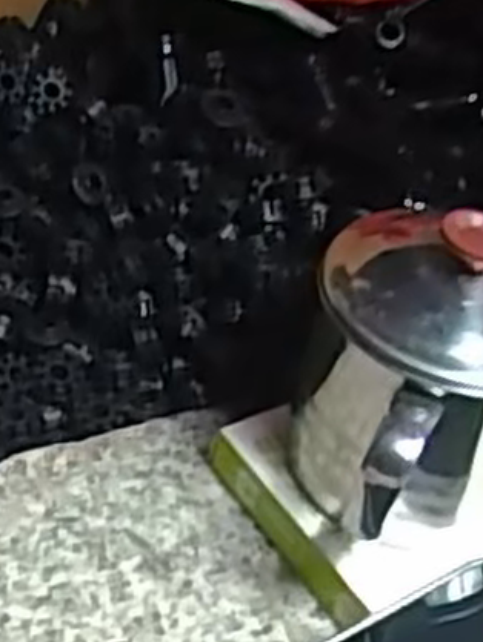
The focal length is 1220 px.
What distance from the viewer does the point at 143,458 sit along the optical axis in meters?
0.44

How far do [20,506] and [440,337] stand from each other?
0.504ft

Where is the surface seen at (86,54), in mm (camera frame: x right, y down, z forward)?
(-71, -122, 549)

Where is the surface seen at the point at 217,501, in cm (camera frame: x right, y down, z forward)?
(-0.9, 6.3, 42.8)

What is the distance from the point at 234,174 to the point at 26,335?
0.11 meters

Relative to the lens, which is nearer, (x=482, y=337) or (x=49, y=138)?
(x=482, y=337)

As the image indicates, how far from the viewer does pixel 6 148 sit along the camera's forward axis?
1.692 feet

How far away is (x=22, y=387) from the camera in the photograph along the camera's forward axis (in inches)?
17.85

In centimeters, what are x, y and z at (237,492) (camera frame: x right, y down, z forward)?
(-0.2, 5.9, 42.6)

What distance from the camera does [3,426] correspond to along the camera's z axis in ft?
1.44

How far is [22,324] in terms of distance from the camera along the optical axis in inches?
18.34

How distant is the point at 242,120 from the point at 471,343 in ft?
0.57

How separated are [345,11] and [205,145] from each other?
0.11m

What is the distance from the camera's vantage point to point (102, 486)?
423 mm

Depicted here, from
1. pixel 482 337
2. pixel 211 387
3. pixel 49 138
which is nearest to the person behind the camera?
pixel 482 337

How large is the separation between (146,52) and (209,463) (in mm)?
190

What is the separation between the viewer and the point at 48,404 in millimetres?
451

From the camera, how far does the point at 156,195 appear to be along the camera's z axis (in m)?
0.49

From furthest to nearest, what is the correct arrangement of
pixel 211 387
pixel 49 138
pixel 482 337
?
pixel 49 138
pixel 211 387
pixel 482 337

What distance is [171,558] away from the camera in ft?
1.33

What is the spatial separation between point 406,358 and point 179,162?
179 millimetres

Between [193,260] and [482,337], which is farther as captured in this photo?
[193,260]

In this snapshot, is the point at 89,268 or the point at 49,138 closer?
the point at 89,268
